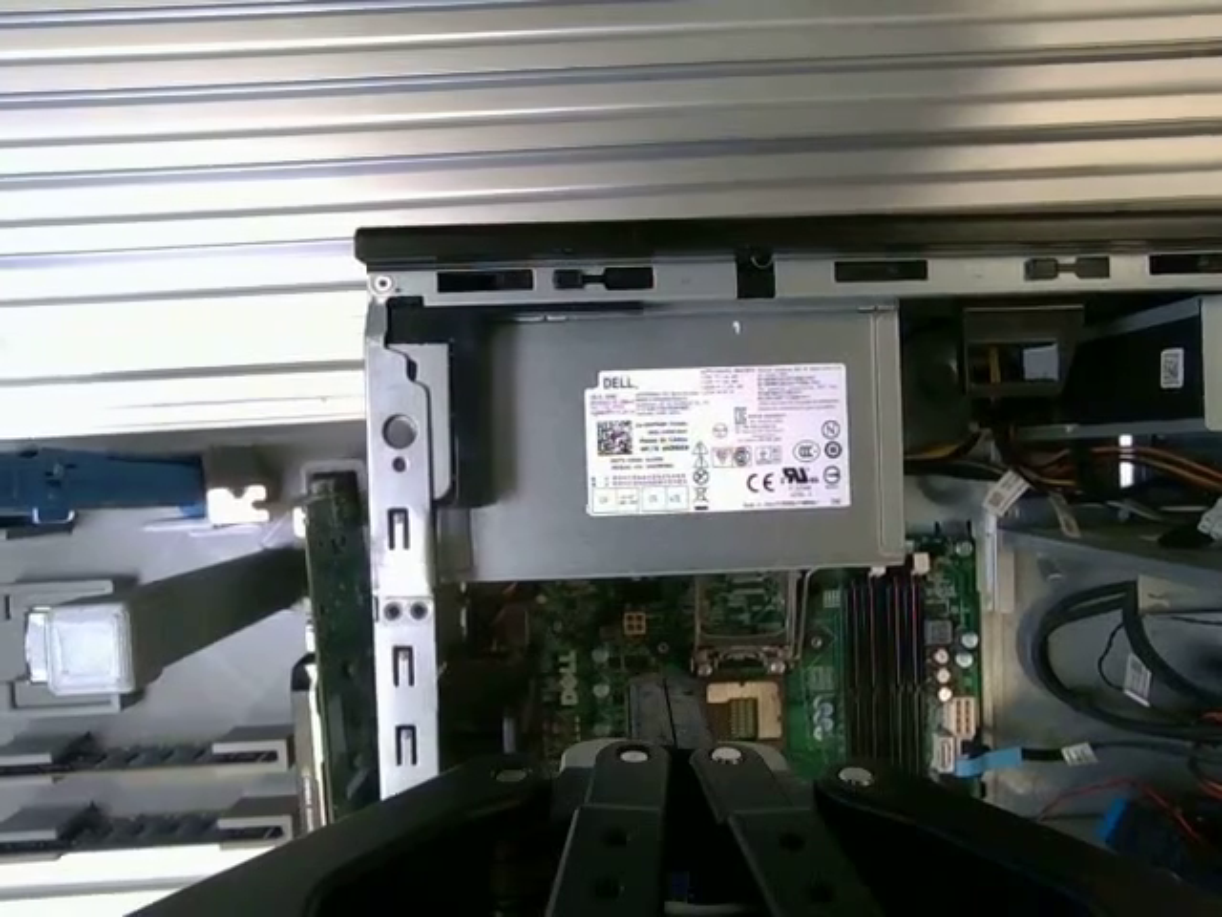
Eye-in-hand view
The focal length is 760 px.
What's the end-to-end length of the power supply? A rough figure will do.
122 mm
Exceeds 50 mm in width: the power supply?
Yes
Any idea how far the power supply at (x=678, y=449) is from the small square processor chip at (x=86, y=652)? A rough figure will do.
195 mm
